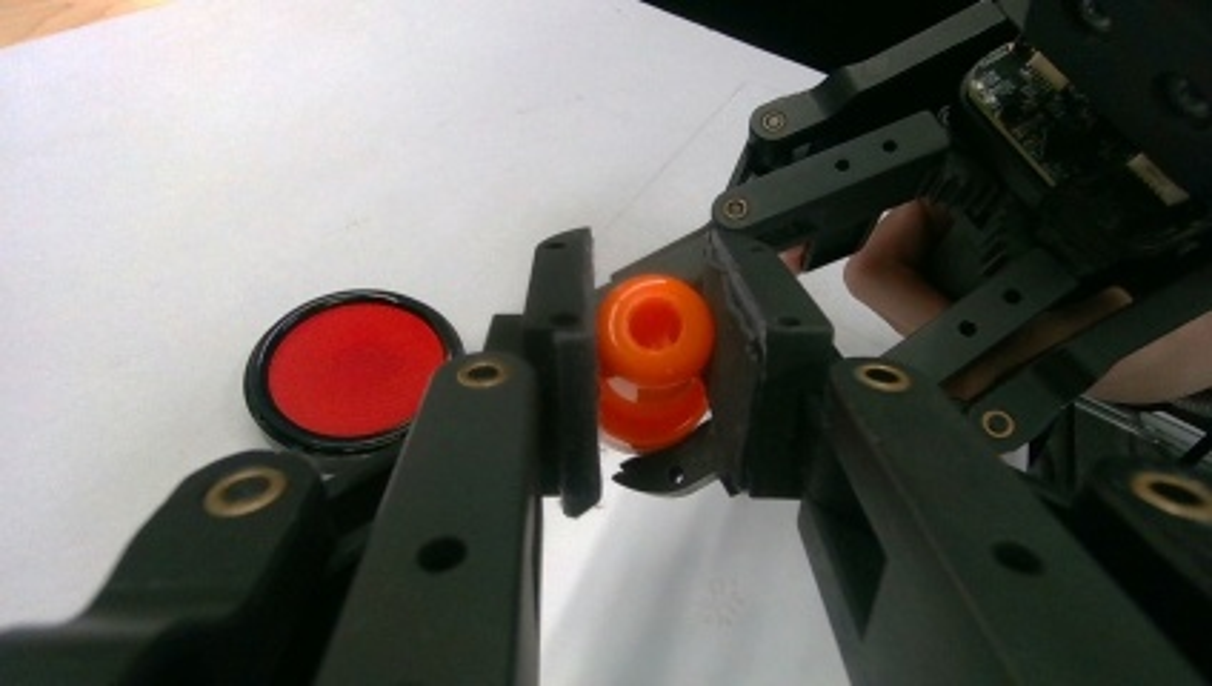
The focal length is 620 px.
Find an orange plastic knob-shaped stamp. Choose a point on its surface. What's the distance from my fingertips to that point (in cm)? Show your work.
Where the fingertips would meet: at (633, 316), depth: about 10.8 cm
Orange plastic knob-shaped stamp: at (653, 315), depth: about 10.4 cm
Forward = object depth - fingertip depth = 10.4 - 10.8 = -0.4 cm
Right of the fingertips: about 0.3 cm
Down from the fingertips: about 0.0 cm
Distance = sqrt(forward^2 + right^2 + down^2) = sqrt((-0.4)^2 + 0.3^2 + 0.0^2) = 0.5 cm
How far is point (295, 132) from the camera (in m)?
0.295
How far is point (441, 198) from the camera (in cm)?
28.3
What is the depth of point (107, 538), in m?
0.168
